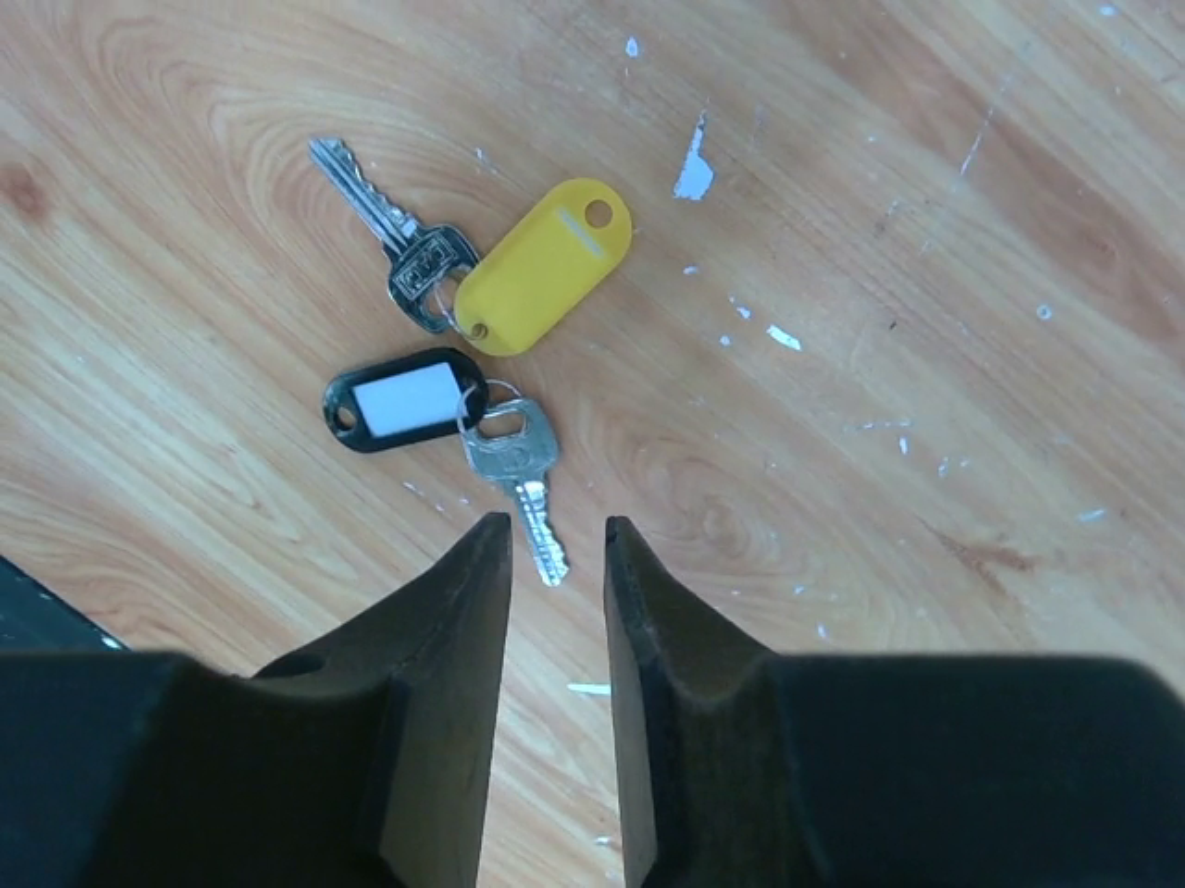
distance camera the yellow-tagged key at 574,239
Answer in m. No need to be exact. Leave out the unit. 0.16
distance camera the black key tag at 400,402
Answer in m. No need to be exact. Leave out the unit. 0.18
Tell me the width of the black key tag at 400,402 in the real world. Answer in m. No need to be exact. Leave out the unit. 0.02
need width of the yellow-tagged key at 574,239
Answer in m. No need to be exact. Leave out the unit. 0.02
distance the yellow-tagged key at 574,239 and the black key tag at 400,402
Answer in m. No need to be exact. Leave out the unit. 0.06
